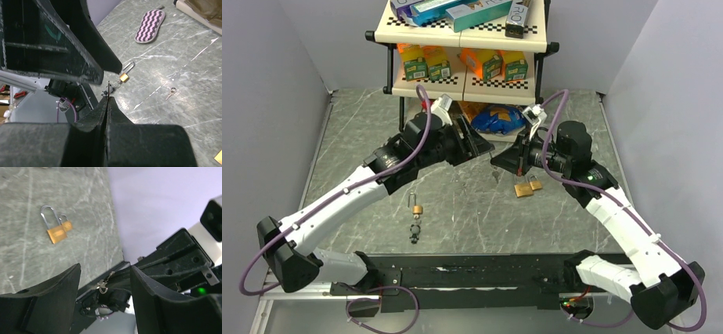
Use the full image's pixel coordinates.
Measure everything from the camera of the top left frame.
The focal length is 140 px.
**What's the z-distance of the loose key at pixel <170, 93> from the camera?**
40.7 centimetres

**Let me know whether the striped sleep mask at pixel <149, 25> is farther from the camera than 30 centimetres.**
yes

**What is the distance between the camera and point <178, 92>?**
39.7 centimetres

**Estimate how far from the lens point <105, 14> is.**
74.8 centimetres

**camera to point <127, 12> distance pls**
64.8 centimetres

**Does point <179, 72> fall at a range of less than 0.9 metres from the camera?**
yes

